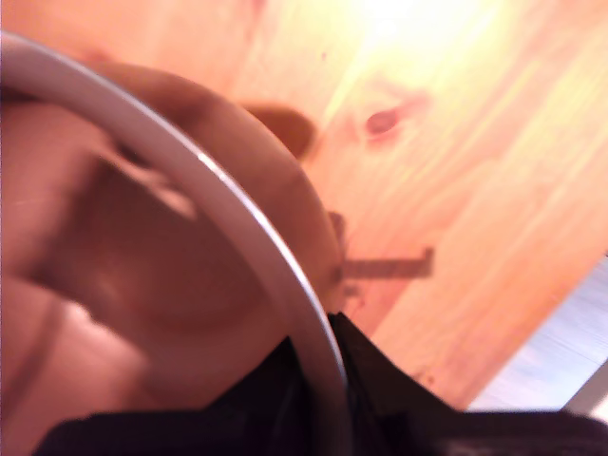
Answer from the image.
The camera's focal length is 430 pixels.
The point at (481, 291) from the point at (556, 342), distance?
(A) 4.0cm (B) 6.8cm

B

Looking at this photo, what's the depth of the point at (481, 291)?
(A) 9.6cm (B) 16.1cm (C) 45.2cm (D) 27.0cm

D

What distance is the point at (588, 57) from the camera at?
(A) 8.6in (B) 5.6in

A

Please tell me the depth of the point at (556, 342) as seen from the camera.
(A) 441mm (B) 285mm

B

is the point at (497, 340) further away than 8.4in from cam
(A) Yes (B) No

A

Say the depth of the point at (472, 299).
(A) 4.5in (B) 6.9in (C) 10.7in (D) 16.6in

C

